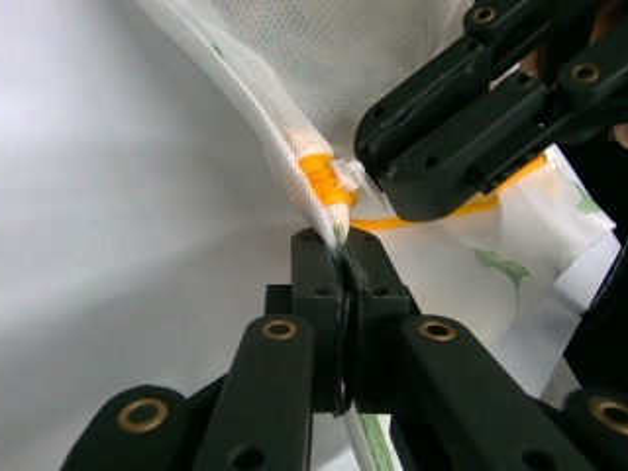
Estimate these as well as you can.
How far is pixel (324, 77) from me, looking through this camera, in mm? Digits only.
170
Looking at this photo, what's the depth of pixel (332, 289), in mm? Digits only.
80
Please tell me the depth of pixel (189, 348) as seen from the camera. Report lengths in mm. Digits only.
123
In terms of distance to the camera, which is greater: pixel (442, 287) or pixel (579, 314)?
pixel (579, 314)
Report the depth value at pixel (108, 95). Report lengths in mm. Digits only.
143
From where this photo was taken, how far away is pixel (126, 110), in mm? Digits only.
144
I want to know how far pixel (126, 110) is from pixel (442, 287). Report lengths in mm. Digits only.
160
